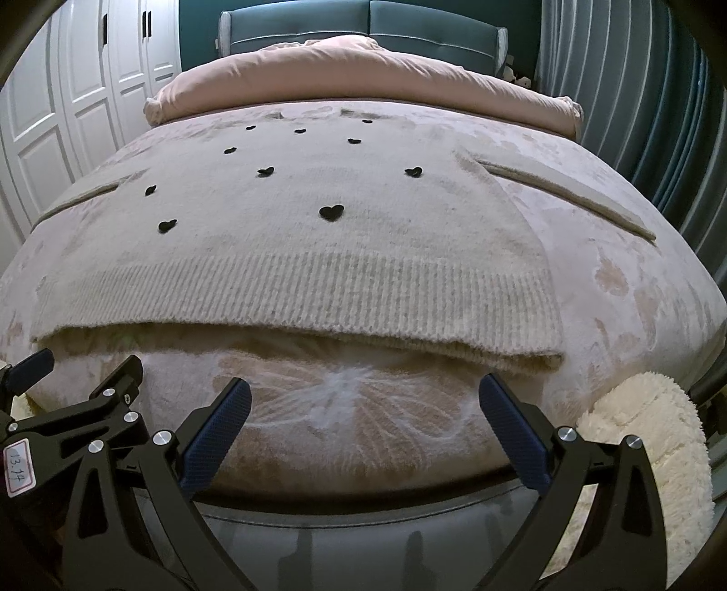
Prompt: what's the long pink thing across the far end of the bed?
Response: It looks like a rolled-up pink quilt or a long bolster.

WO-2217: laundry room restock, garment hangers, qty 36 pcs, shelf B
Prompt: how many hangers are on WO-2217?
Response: 36 pcs

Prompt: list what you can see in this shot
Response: A cream sweater with dark hearts on a bed, a pink roll of bedding, a blue-green headboard, white cabinet doors, grey-blue curtains, something white and fluffy at the right, and black gripper parts.

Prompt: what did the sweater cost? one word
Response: Unknown

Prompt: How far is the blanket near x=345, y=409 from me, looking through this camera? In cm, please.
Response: Roughly 13.2cm

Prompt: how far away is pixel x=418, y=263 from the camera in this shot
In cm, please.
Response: Roughly 17.9cm

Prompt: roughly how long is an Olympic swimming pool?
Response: An Olympic swimming pool is 50 meters long.

